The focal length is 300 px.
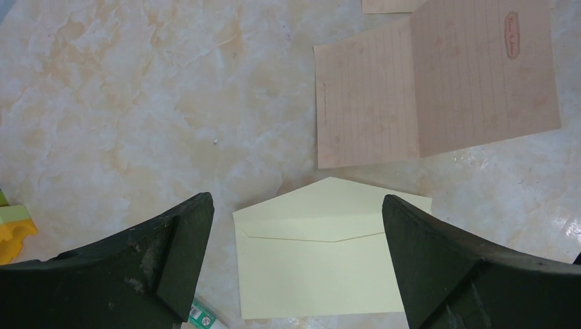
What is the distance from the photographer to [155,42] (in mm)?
347

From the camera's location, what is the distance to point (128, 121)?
0.348m

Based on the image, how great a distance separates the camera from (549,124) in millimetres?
174

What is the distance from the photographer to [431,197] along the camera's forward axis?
327 mm

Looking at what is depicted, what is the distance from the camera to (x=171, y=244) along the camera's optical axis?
0.102 meters

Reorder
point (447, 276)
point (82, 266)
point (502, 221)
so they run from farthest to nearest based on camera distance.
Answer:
point (502, 221), point (447, 276), point (82, 266)

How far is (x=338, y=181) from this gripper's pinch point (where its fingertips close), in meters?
0.155

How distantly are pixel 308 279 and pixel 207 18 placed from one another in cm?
32.2

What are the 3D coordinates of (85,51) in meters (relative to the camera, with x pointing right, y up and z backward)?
(-0.252, 0.136, -0.352)

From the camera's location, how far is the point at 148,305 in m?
0.087

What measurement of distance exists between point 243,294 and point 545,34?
348 mm

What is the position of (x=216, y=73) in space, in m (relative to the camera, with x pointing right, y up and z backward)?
(-0.092, 0.105, -0.342)

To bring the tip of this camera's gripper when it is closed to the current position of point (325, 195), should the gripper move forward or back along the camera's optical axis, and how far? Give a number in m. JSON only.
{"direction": "forward", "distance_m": 0.172}

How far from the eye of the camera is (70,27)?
1.161ft

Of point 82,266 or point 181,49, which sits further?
point 181,49

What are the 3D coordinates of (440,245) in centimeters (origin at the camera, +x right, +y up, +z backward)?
(4.3, -2.4, -8.8)

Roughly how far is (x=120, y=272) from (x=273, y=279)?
0.282 meters

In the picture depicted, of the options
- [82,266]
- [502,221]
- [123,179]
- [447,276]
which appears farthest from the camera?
[123,179]

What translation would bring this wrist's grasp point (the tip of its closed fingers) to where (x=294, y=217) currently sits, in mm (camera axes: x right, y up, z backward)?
(-1, -41, -185)

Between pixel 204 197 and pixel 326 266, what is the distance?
0.747ft

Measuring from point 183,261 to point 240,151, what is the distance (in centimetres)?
23.3

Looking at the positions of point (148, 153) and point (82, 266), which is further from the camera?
point (148, 153)

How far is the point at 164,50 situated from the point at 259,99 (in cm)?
12.8

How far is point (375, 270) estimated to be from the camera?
328 mm

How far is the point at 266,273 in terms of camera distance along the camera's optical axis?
335 millimetres

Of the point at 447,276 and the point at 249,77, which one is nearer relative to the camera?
the point at 447,276

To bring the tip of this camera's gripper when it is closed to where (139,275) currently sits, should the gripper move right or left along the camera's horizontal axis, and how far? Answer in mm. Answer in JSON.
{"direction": "left", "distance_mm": 44}
